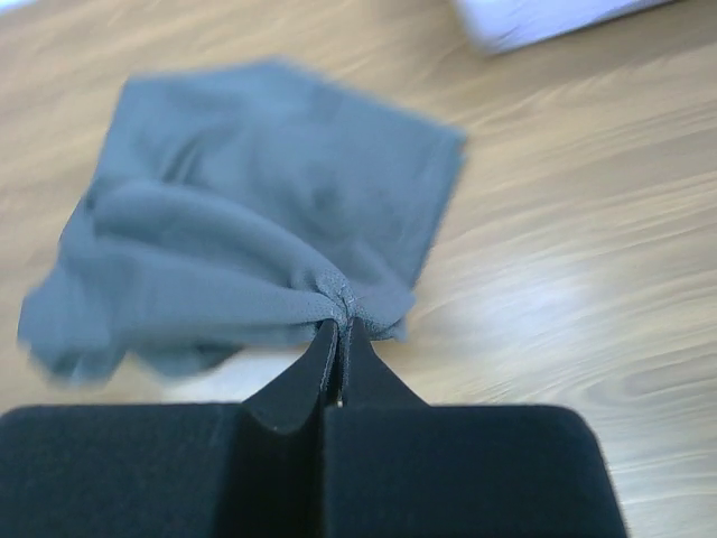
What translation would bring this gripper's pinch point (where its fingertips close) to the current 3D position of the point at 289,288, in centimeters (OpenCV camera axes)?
(-4.2, -0.8, 14.2)

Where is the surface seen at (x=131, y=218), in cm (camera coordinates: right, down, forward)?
(-17.4, -4.0, 33.1)

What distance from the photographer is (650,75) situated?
325 mm

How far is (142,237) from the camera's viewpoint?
0.333 meters

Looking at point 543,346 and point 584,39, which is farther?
point 584,39

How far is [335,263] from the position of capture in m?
0.314

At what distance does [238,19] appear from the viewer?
41.4 cm

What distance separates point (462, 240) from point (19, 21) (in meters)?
0.530

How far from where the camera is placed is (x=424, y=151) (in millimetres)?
337

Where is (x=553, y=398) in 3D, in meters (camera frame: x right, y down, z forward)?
(0.125, 0.083, 0.285)

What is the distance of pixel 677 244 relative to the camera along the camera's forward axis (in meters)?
0.293

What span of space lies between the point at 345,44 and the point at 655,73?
0.247 m

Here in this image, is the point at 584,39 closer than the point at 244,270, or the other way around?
the point at 244,270

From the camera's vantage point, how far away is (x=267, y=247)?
30.3 cm

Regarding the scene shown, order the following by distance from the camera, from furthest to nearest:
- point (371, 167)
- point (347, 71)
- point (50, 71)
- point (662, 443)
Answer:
point (50, 71) > point (347, 71) > point (371, 167) > point (662, 443)

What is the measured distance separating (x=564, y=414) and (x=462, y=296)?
0.284m

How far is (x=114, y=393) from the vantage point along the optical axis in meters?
0.344

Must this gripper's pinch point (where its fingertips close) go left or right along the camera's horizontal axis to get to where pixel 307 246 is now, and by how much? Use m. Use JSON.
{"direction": "left", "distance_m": 0.031}

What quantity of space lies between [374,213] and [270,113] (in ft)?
0.388

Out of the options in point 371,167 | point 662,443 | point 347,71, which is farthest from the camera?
point 347,71

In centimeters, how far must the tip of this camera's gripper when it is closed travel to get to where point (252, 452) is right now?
10.7

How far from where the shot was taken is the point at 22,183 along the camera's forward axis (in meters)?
0.416

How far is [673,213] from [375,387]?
0.305 m

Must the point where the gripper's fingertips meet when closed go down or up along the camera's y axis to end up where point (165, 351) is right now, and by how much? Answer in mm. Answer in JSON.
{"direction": "down", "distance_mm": 40}

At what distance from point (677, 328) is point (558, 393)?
0.285ft

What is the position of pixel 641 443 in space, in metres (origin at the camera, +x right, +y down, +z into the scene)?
(0.173, 0.106, 0.269)
